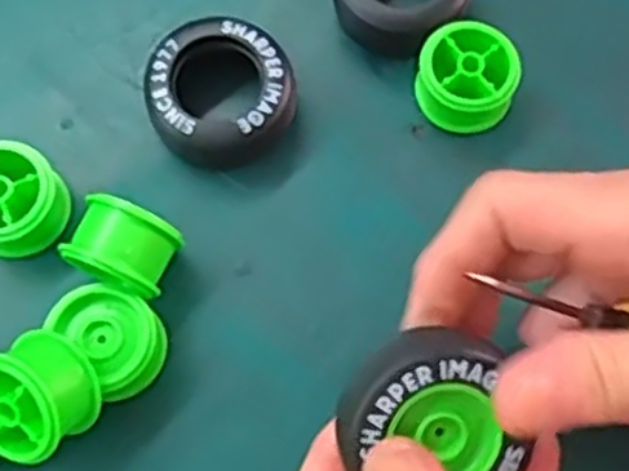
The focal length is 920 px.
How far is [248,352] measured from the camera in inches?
12.01

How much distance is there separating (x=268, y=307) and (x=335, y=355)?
0.028m

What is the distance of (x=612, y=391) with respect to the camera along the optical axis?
0.712 feet

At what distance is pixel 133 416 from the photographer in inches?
11.67

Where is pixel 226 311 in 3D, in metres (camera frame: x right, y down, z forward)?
(-0.029, 0.026, 0.311)

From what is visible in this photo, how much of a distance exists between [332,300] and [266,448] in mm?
54

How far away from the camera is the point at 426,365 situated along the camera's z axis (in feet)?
0.737

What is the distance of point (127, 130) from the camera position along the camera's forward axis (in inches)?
13.00

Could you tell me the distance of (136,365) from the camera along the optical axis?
28.8cm

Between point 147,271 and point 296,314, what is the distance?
53mm

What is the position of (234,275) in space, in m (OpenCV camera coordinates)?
(-0.027, 0.014, 0.316)

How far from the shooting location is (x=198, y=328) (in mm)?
307

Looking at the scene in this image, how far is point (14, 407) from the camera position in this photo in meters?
0.267

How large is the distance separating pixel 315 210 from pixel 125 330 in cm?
7.7

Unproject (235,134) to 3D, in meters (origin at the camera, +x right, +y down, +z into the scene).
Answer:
(-0.026, -0.033, 0.307)

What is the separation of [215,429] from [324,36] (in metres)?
0.145

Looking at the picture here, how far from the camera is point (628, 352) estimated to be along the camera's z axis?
0.710 ft
